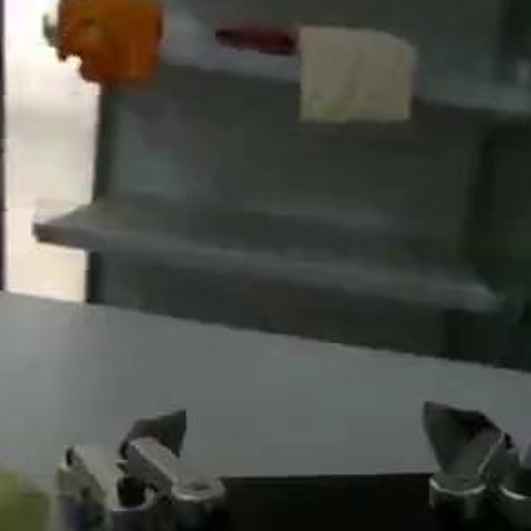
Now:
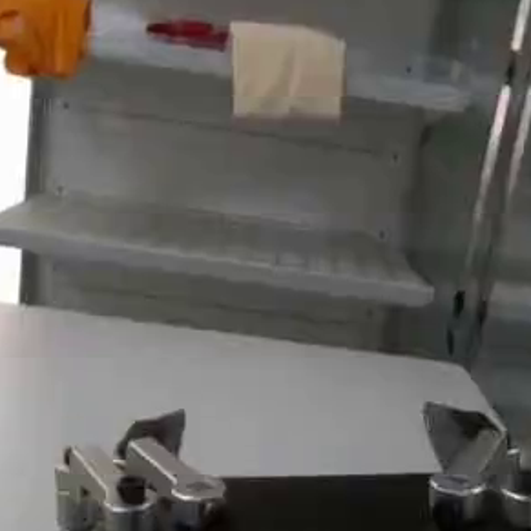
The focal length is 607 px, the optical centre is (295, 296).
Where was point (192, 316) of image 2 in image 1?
[253, 318]
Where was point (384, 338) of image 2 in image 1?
[446, 344]
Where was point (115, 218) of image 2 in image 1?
[182, 220]
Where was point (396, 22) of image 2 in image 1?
[464, 24]
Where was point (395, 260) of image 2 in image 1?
[460, 265]
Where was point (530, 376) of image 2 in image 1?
out of view
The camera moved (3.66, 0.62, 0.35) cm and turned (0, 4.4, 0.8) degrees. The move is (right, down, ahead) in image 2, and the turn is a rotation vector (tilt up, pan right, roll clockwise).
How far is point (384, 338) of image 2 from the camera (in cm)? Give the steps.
In image 1: (446, 344)
Lens distortion: small
With the camera's turn undone = (446, 344) rotated by (0, -4.4, -0.8) degrees = (398, 341)
Shift in x = 398 − 384 = 14 px
Pixels from centre = 398 − 295 = 103 px
Depth = (focal length × move right − pixels from centre × move ahead) ÷ shift = (607 × 3.66 − 103 × 0.35) ÷ 14 = (2221.62 − 36.05) ÷ 14 = 2185.57 ÷ 14 = 156.1 cm
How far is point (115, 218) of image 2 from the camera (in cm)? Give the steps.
In image 1: (182, 220)
Lens distortion: small
With the camera's turn undone = (182, 220) rotated by (0, -4.4, -0.8) degrees = (132, 221)
Shift in x = 132 − 115 = 17 px
Pixels from centre = 132 − 295 = -163 px
Depth = (focal length × move right − pixels from centre × move ahead) ÷ shift = (607 × 3.66 − (-163) × 0.35) ÷ 17 = (2221.62 − (-57.05)) ÷ 17 = 2278.67 ÷ 17 = 134.0 cm
